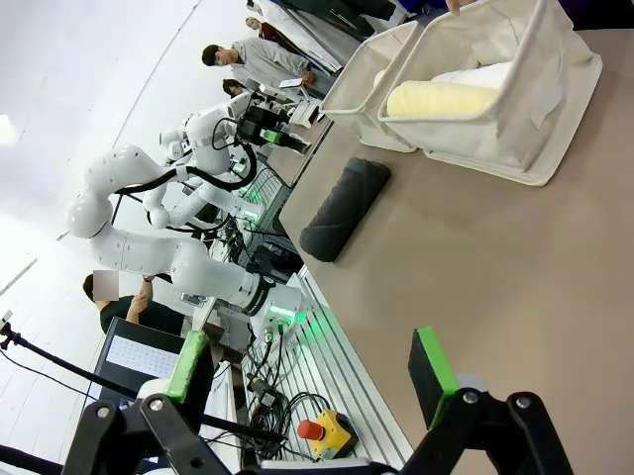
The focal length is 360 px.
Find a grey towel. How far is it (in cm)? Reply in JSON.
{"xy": [346, 208], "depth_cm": 66.2}
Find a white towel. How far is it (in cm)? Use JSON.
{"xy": [477, 74], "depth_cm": 42.4}
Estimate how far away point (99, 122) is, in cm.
406.6
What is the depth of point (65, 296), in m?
3.236
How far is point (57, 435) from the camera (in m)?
1.865
